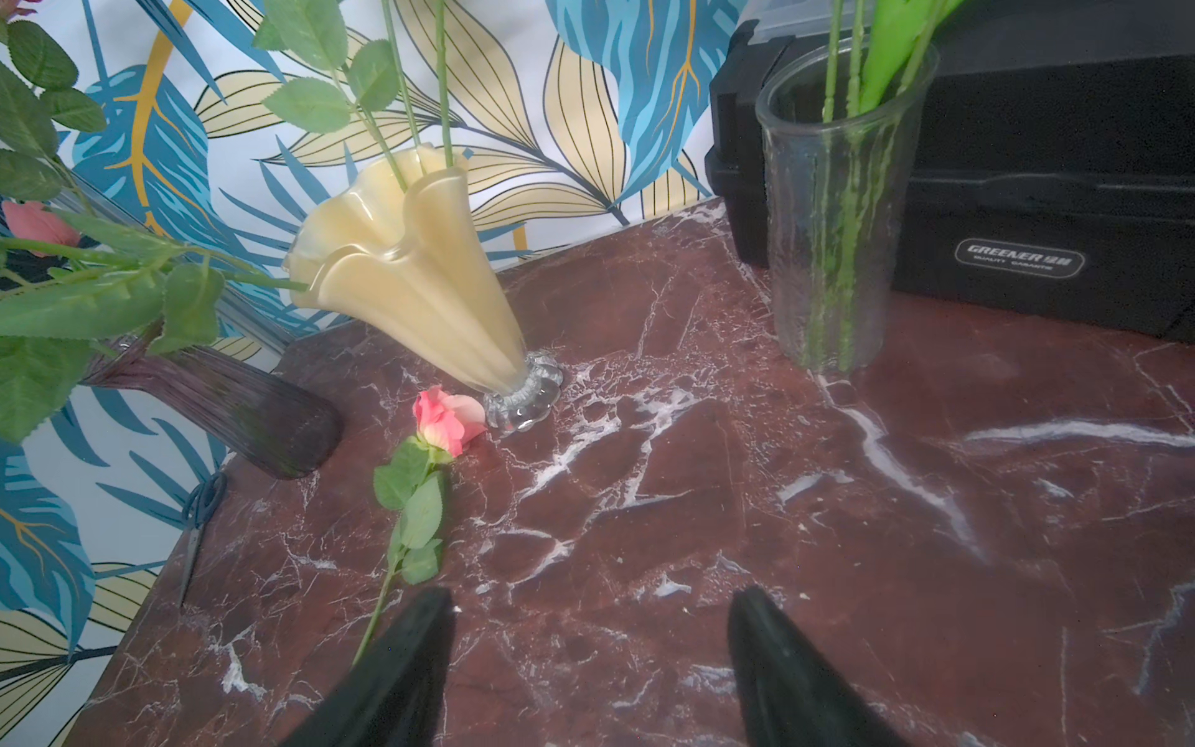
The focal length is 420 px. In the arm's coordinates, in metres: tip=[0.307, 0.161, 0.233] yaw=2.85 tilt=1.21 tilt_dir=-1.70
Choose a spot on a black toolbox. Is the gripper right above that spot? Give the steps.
Black toolbox: at (1052, 208)
Spot straight below the gripper: (732, 702)
Gap right in the image: about 0.232 m
Gap up in the image: about 0.196 m
Image right, in the arm's axes = (cos(yaw), sin(yaw)) = (cos(2.85), sin(2.85)) = (-0.958, 0.287)
Image up, in the arm's axes = (-sin(yaw), cos(yaw)) = (-0.287, -0.958)
Move = gap right * image right + gap up * image up = 0.232 * (-0.958, 0.287) + 0.196 * (-0.287, -0.958) = (-0.279, -0.121) m
Target = tip + move = (0.307, 0.161) + (-0.279, -0.121) = (0.028, 0.040) m
Distance to move = sqrt((-0.279)^2 + (-0.121)^2) = 0.304 m
Lined up (within 0.02 m)? 0.304 >= 0.02, so no
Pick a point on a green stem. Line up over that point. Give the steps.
Green stem: at (392, 571)
Spot straight below the gripper: (732, 702)
Gap right in the image: about -0.283 m
Gap up in the image: about 0.096 m
Image right, in the arm's axes = (cos(yaw), sin(yaw)) = (cos(2.85), sin(2.85)) = (-0.958, 0.287)
Image up, in the arm's axes = (-sin(yaw), cos(yaw)) = (-0.287, -0.958)
Move = gap right * image right + gap up * image up = -0.283 * (-0.958, 0.287) + 0.096 * (-0.287, -0.958) = (0.244, -0.173) m
Target = tip + move = (0.307, 0.161) + (0.244, -0.173) = (0.551, -0.012) m
Distance to move = sqrt(0.244^2 + (-0.173)^2) = 0.299 m
Already lined up (within 0.02 m)? 0.299 >= 0.02, so no
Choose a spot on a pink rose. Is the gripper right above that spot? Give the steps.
Pink rose: at (450, 416)
Spot straight below the gripper: (732, 702)
Gap right in the image: about -0.217 m
Gap up in the image: about 0.211 m
Image right, in the arm's axes = (cos(yaw), sin(yaw)) = (cos(2.85), sin(2.85)) = (-0.958, 0.287)
Image up, in the arm's axes = (-sin(yaw), cos(yaw)) = (-0.287, -0.958)
Move = gap right * image right + gap up * image up = -0.217 * (-0.958, 0.287) + 0.211 * (-0.287, -0.958) = (0.147, -0.264) m
Target = tip + move = (0.307, 0.161) + (0.147, -0.264) = (0.454, -0.103) m
Distance to move = sqrt(0.147^2 + (-0.264)^2) = 0.302 m
Lined up (within 0.02 m)? 0.302 >= 0.02, so no
